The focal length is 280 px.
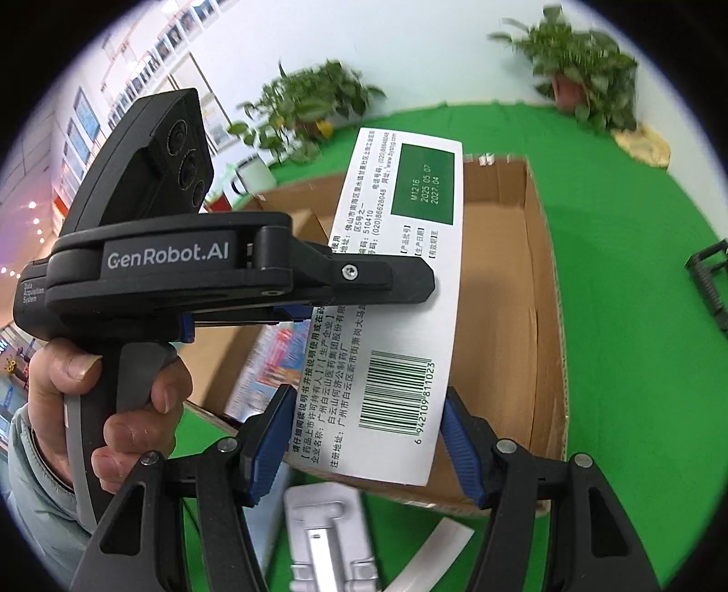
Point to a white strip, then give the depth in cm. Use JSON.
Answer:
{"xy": [437, 551], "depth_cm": 13.5}

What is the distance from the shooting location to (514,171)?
0.906 ft

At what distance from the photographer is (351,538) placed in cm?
14.6

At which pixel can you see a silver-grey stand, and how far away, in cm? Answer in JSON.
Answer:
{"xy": [328, 533], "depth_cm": 14.7}

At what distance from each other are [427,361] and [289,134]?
933mm

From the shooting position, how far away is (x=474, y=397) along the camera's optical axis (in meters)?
0.194

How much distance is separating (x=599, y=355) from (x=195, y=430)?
41.7cm

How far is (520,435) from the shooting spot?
162 mm

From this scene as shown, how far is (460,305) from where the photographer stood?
0.248m

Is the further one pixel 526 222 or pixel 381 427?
pixel 526 222

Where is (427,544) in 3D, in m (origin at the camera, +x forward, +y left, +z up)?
(0.141, -0.041, -0.156)

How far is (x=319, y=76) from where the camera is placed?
0.669 metres

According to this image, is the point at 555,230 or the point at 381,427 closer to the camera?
the point at 381,427

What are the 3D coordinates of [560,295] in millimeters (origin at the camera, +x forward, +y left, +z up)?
(225, -188, 20)

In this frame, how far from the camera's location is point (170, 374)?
8.4 cm

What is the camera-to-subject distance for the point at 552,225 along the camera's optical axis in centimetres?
28.0

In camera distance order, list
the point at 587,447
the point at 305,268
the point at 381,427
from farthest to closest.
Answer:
the point at 587,447 > the point at 381,427 > the point at 305,268

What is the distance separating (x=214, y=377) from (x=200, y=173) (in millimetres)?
178

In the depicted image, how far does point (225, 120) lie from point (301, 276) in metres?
1.468
